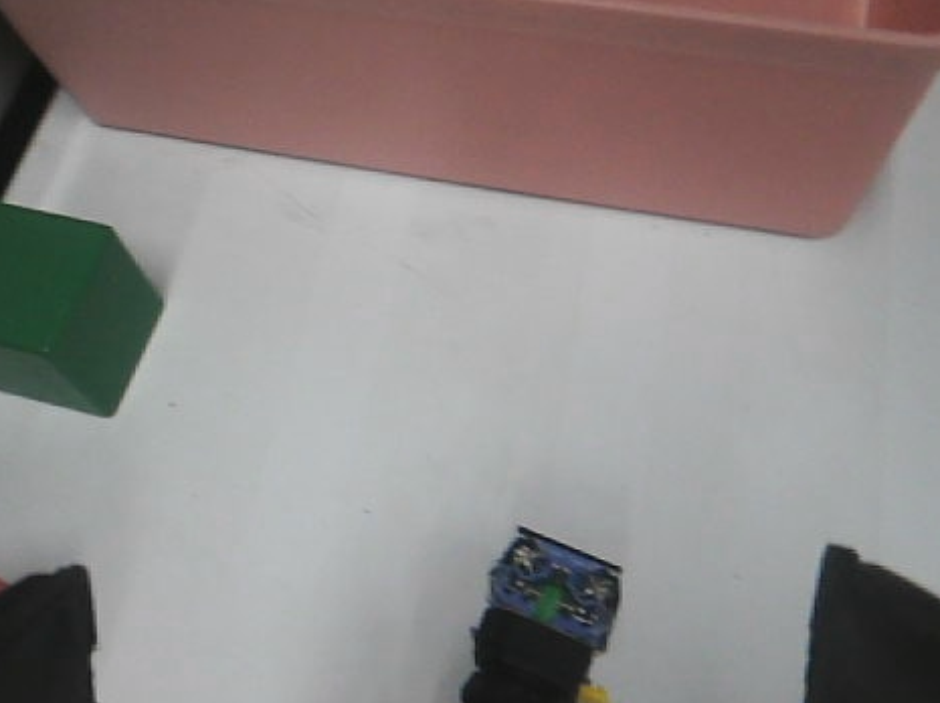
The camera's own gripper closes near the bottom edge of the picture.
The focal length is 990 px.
In this wrist-cam shot, is the pink bin at pixel 728,93 on the left or the right side of the fingers? Return JSON.
Answer: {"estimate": "right"}
How far would the fingers have to move in a straight line to touch the green cube? Report lengths in m. No need to be exact. Return JSON.
Answer: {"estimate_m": 0.23}
what's the forward distance to the pink bin at pixel 728,93 from the fingertips along the approach axis
Report lengths in m. No need to be exact. Return JSON.
Answer: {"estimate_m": 0.20}
up or down, end-effector frame, gripper line to the pink bin at pixel 728,93, how far
Report lengths in m. No need to be exact. Return JSON. Count down as positive.
Answer: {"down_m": -0.06}
